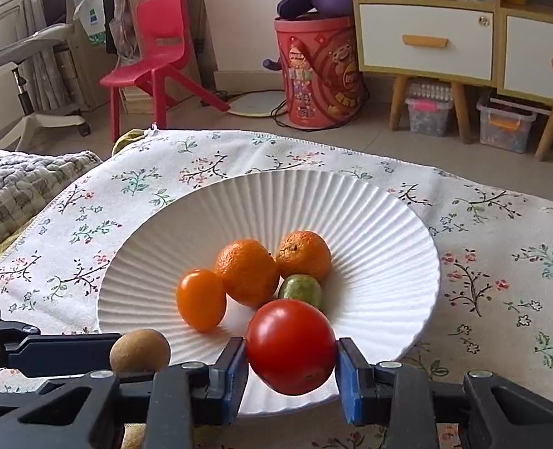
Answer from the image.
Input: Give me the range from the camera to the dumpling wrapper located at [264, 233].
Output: Can't see any dumpling wrapper.
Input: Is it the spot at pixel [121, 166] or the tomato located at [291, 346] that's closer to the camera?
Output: The tomato located at [291, 346].
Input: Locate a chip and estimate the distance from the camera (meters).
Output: Chip not visible.
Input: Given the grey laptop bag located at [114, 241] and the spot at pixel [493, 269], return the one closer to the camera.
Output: Not in the image.
